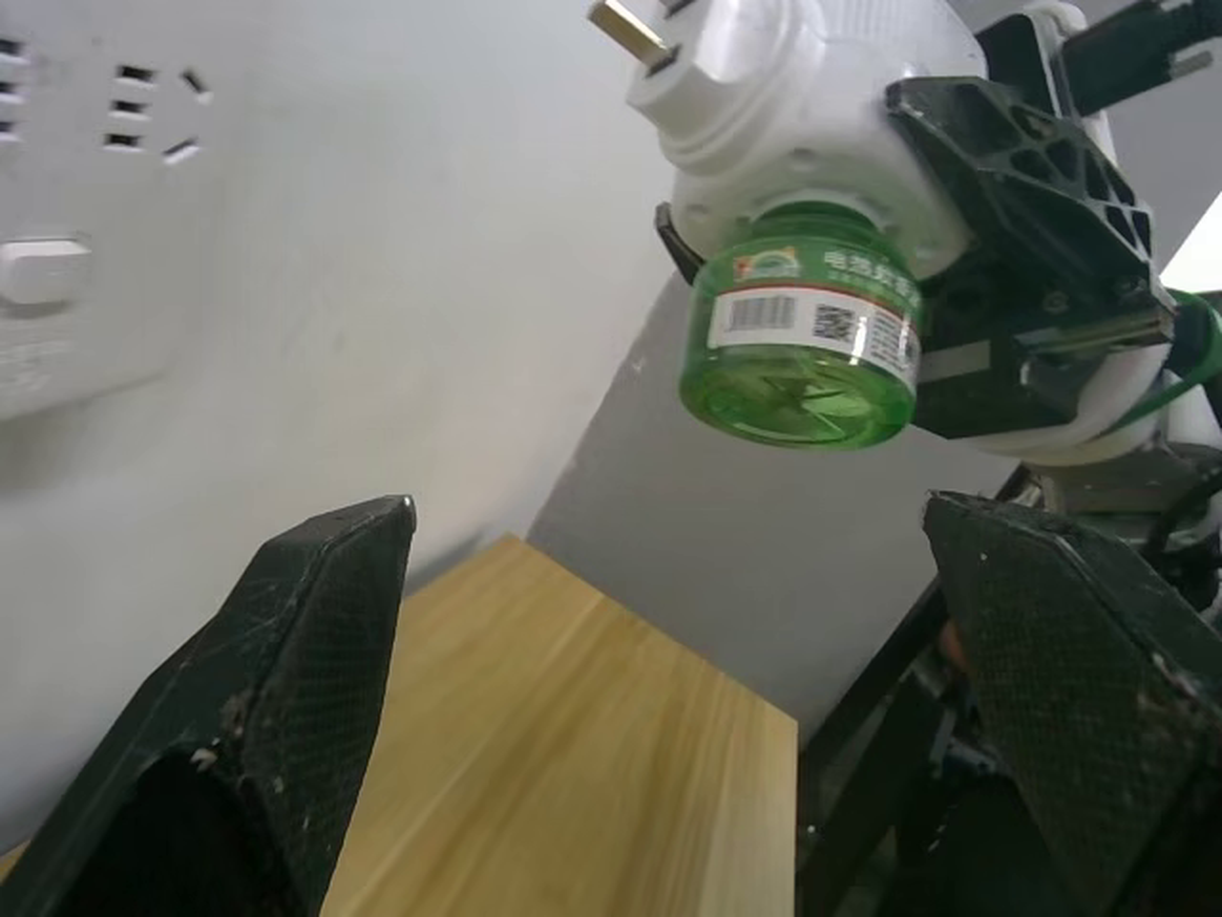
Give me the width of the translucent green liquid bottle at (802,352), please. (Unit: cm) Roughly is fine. 4
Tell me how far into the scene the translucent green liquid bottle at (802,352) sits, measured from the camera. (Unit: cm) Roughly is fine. 12
